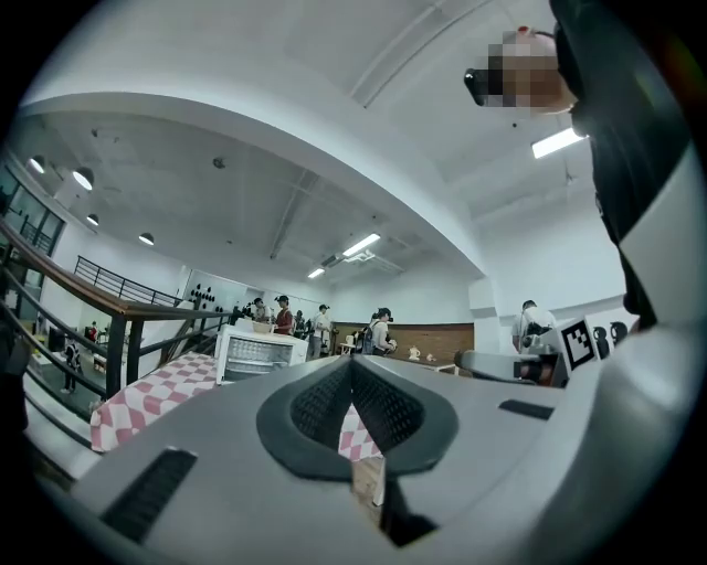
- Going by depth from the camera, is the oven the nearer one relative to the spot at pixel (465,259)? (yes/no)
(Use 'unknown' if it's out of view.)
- Yes
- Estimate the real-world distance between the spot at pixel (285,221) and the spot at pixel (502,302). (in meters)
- Around 4.86 m
